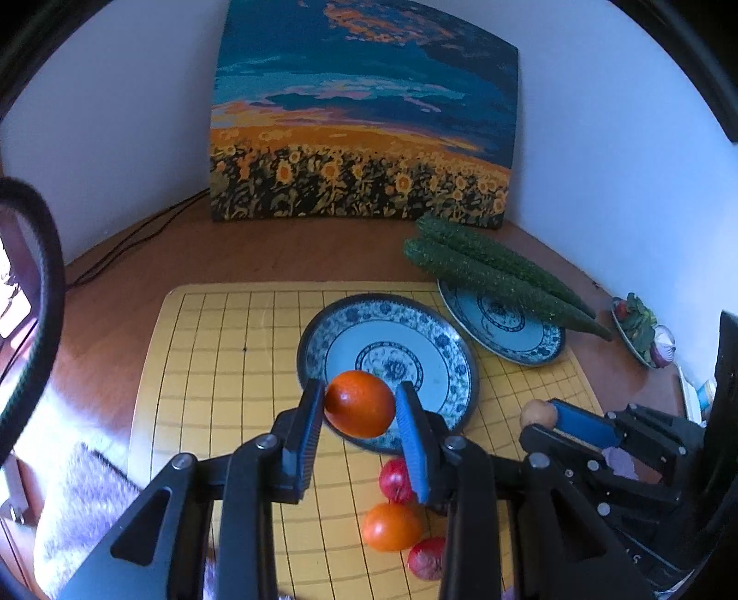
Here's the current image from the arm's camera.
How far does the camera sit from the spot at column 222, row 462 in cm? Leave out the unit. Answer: 7.3
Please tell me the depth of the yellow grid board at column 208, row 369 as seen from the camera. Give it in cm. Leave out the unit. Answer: 20.0
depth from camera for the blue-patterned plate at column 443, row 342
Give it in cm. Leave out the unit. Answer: 24.9
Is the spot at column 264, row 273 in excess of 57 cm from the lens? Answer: No.
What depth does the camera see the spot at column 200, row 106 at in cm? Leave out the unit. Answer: 28.1
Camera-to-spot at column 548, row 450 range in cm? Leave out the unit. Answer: 11.1
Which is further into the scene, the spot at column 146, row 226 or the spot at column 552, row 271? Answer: spot at column 552, row 271
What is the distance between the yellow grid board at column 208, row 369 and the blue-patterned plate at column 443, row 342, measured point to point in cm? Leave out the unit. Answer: 20.3
